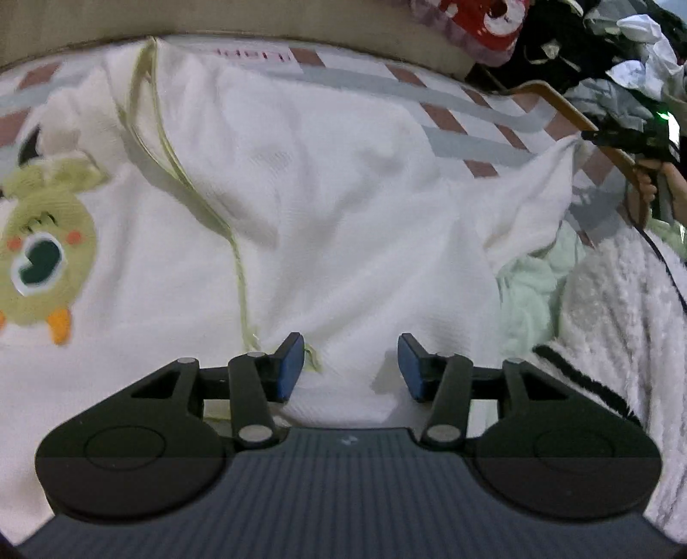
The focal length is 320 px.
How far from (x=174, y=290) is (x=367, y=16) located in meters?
0.541

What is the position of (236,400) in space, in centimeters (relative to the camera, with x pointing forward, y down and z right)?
(7.5, 3.2, -2.9)

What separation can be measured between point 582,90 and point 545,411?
70.0 centimetres

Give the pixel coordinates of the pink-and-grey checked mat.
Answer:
[454, 116]

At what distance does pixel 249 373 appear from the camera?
0.093m

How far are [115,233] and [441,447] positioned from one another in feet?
0.718

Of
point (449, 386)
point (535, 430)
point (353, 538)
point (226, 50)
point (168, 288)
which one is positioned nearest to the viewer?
point (353, 538)

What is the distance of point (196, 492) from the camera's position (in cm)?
4.0

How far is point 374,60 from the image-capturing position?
49.7cm

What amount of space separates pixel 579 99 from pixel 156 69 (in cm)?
71.8

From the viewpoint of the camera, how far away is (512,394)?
7.4 cm

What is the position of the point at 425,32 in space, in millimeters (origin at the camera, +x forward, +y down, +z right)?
(472, -472, 150)

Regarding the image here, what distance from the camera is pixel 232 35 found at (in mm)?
383

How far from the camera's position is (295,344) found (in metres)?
0.133

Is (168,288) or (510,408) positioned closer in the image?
(510,408)

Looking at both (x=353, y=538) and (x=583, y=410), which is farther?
(x=583, y=410)

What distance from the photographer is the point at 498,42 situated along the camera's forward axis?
485 millimetres

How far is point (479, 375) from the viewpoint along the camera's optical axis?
3.78 inches
